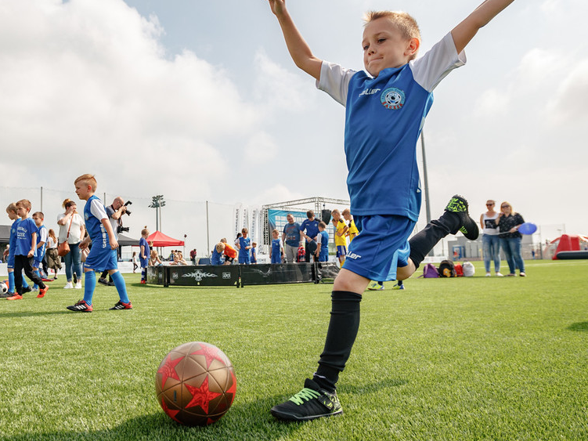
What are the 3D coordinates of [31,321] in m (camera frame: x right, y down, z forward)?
(-3.05, 1.17, 5.47)

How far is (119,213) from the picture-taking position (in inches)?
452

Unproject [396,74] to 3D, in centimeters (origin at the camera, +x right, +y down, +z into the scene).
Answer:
(54, -78, 253)

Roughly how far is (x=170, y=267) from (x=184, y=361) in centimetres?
1059

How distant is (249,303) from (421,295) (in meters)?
2.83

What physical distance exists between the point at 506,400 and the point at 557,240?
4993 cm

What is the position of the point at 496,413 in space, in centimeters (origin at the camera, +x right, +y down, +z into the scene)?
(84, 81, 208)

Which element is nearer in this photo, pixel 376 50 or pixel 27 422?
pixel 27 422

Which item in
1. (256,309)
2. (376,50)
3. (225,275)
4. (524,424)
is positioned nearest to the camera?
(524,424)

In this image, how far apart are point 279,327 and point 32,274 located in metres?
6.69

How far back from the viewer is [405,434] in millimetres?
1884

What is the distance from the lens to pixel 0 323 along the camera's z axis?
210 inches

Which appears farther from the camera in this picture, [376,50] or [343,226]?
[343,226]

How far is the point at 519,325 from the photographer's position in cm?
443

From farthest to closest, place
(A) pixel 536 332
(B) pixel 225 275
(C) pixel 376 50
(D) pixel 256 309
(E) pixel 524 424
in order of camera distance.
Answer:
(B) pixel 225 275 > (D) pixel 256 309 > (A) pixel 536 332 > (C) pixel 376 50 > (E) pixel 524 424

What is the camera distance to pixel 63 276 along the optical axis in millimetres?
19803

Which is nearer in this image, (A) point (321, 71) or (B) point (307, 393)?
(B) point (307, 393)

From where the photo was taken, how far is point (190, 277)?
39.5 ft

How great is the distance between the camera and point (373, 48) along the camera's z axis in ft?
8.61

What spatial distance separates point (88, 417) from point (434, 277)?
43.8 ft

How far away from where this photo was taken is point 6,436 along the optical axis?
1.89 metres

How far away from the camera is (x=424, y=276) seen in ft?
47.6

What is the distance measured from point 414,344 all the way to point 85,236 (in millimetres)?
9811
